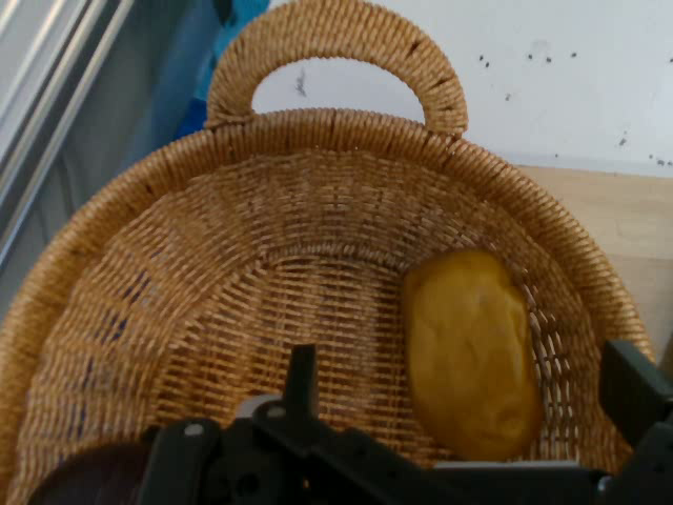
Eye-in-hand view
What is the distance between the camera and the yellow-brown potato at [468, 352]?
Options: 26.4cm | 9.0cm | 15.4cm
26.4cm

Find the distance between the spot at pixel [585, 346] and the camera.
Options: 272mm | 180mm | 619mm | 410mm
272mm

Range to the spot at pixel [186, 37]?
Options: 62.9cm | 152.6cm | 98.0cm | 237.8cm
62.9cm

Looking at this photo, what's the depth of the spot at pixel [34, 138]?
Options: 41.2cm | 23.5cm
41.2cm

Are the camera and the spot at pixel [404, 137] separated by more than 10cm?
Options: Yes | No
Yes

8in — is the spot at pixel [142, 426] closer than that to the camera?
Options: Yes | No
No

